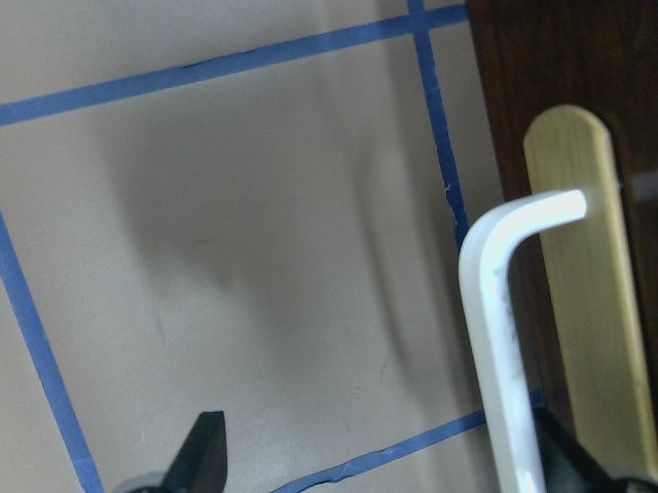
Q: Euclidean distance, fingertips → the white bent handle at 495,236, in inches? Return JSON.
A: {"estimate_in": 2.9}
